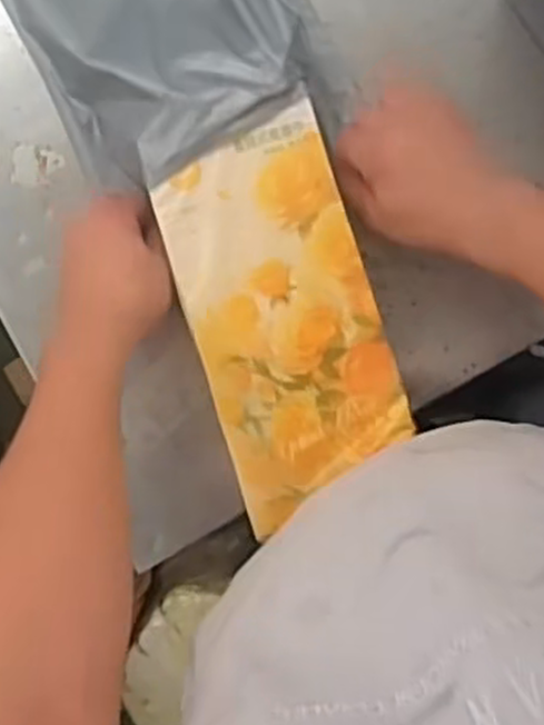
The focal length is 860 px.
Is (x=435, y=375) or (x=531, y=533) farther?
(x=435, y=375)

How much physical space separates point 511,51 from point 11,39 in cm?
42.3

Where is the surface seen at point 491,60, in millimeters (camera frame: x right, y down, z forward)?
(178, -247, 674)

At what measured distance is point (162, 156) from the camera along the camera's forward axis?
59.4 cm

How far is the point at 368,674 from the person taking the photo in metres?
0.319

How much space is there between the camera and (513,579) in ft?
1.057

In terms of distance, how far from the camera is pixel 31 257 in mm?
705

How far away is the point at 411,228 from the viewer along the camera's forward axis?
589mm

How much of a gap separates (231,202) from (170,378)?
18.3 cm

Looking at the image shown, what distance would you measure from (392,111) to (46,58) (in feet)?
0.932

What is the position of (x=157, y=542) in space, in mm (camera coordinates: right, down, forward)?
(-95, 140, 728)

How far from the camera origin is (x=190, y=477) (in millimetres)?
716

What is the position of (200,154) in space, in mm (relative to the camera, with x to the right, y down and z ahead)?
(-52, -151, 597)

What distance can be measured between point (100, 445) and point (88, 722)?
148 millimetres

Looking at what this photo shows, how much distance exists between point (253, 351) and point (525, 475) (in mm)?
238

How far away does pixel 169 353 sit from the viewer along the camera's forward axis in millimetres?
720

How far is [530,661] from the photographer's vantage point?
283 mm

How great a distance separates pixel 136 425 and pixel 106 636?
10.27 inches

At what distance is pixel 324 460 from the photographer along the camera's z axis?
0.619 m
